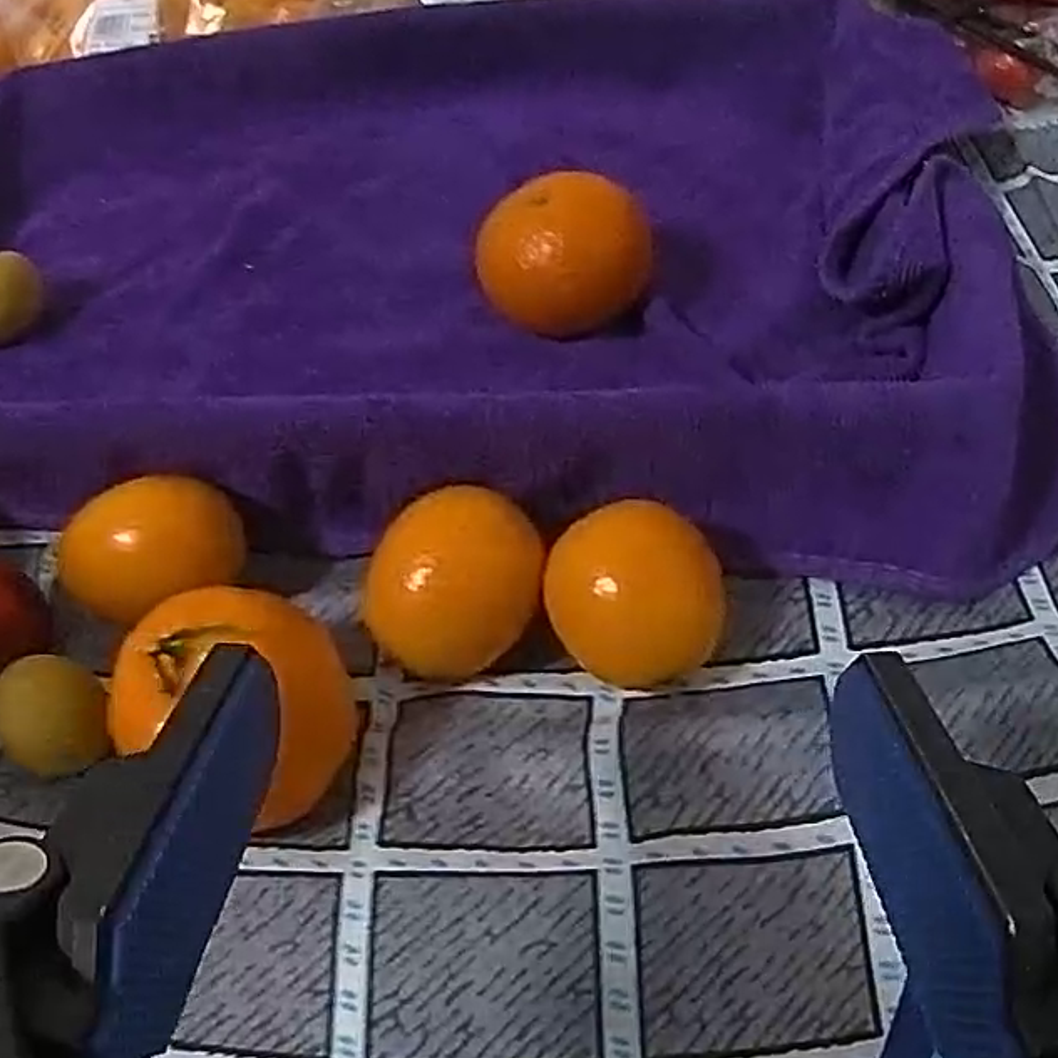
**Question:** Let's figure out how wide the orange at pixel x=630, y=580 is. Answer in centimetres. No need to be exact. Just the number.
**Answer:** 3

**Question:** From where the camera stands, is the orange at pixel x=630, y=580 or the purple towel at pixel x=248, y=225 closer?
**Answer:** orange

